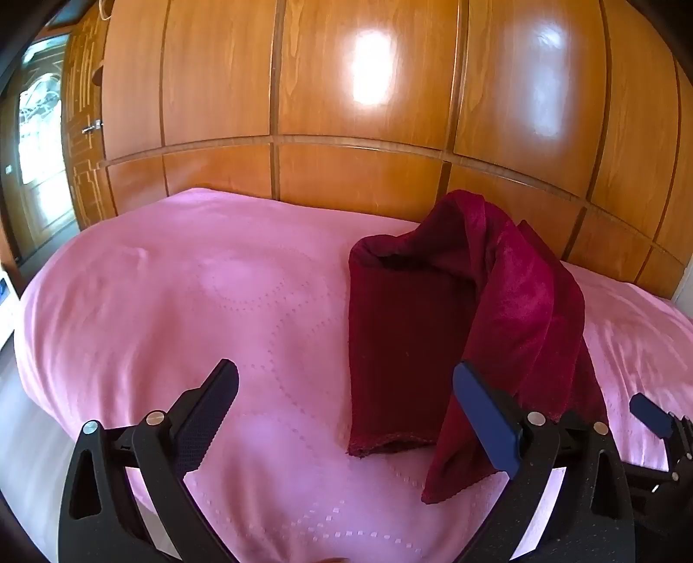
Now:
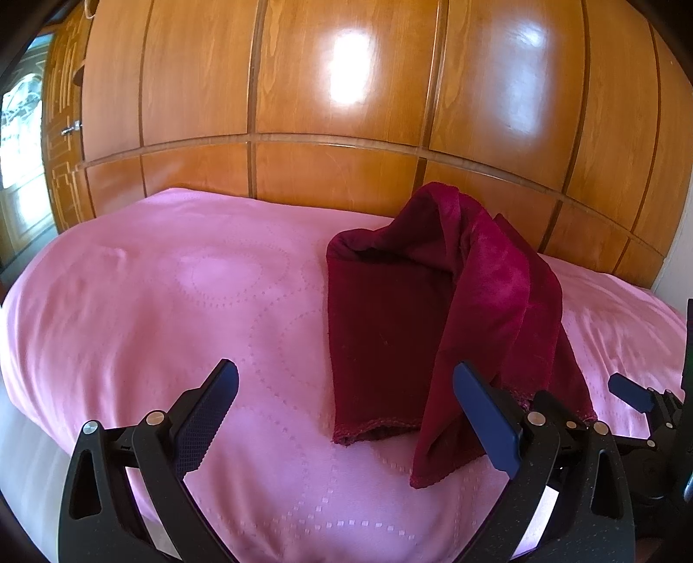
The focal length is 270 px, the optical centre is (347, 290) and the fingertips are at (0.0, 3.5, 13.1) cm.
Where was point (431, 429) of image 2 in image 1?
[447, 445]
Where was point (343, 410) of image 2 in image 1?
[360, 421]
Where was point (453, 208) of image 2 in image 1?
[479, 218]
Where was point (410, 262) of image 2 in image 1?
[433, 269]
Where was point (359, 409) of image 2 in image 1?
[376, 421]
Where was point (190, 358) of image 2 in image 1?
[209, 361]
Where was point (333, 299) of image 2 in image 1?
[354, 307]
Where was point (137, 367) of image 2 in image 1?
[155, 368]
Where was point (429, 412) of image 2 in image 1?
[446, 428]
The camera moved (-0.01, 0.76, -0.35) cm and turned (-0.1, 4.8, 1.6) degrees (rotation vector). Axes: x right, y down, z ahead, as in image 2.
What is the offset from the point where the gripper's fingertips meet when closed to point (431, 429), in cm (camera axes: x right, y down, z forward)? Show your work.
In image 1: (447, 445)
Lens distortion: too large to triangulate
Depth by eye ≈ 14.9 cm
Right of the camera ≈ 5.3 cm
Down from the camera ≈ 8.8 cm
From the fingertips = (right, down, depth) - fingertips = (5.3, 8.8, 14.9) - (0.0, 3.5, 13.1) = (5.3, 5.3, 1.8) cm
Between the fingers? no
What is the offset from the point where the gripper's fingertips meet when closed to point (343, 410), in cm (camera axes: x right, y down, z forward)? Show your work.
In image 1: (360, 421)
Lens distortion: too large to triangulate
Depth by eye ≈ 19.3 cm
Right of the camera ≈ -0.3 cm
Down from the camera ≈ 9.2 cm
From the fingertips = (right, down, depth) - fingertips = (-0.3, 9.2, 19.3) - (0.0, 3.5, 13.1) = (-0.3, 5.7, 6.2) cm
Between the fingers? no
